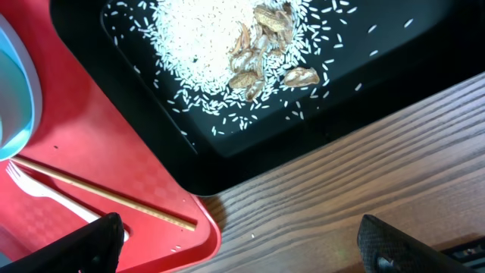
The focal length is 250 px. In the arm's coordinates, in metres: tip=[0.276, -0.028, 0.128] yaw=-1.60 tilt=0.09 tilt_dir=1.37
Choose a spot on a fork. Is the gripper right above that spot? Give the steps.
Fork: at (29, 185)
Going straight down, the gripper lands at: (254, 114)
Offset right in the picture ~ -0.249 m
Offset up in the picture ~ -0.091 m
Picture right, in the arm's axes = (cos(yaw), sin(yaw)) = (cos(-1.60), sin(-1.60)) = (-0.029, -1.000)
Picture up, in the arm's axes = (-sin(yaw), cos(yaw)) = (1.000, -0.029)
Move = offset right * picture right + offset up * picture up = -0.249 * (-0.029, -1.000) + (-0.091) * (1.000, -0.029) = (-0.084, 0.252) m
New position = tip + move = (0.276, -0.028) + (-0.084, 0.252) = (0.192, 0.224) m
Length of the move = sqrt((-0.084)**2 + 0.252**2) = 0.266 m
Lined up (within 0.02 m)? 0.266 >= 0.02, so no
